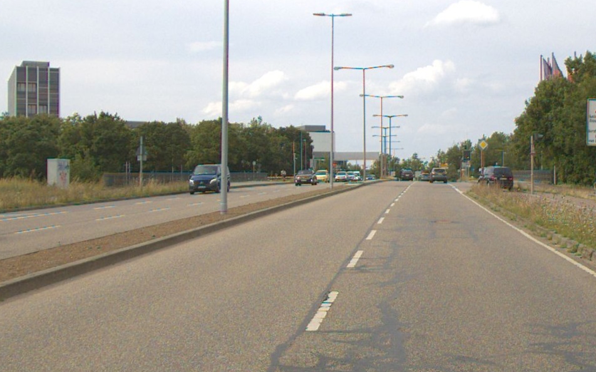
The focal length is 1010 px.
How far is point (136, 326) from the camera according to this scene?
9604 millimetres

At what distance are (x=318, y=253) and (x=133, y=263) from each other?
3.29m

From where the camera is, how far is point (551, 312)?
10.2 m

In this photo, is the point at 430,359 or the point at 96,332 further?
the point at 96,332

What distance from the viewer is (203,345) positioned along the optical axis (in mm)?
8553

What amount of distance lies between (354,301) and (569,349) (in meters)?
3.37

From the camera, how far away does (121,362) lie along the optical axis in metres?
7.89

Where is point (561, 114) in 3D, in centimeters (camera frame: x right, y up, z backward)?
(1947, 505, -7326)

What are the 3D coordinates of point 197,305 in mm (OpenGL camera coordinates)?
(-1049, -1209, -10942)

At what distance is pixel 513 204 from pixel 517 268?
1890cm

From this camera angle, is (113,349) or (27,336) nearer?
(113,349)

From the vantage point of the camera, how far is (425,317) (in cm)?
1007

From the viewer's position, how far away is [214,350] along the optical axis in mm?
8374

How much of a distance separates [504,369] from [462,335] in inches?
52.0

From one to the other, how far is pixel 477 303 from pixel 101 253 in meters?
6.67

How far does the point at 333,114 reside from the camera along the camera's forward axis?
6154 cm

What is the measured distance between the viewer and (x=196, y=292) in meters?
12.1

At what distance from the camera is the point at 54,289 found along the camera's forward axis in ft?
40.9

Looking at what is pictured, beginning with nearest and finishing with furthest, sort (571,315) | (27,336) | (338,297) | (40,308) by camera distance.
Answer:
(27,336) < (571,315) < (40,308) < (338,297)

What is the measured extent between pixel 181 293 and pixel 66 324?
2.29m

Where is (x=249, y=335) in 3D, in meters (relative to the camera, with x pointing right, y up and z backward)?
(-0.42, -1.26, -9.07)

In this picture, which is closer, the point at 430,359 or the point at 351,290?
the point at 430,359

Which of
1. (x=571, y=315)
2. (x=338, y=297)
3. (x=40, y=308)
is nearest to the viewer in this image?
(x=571, y=315)
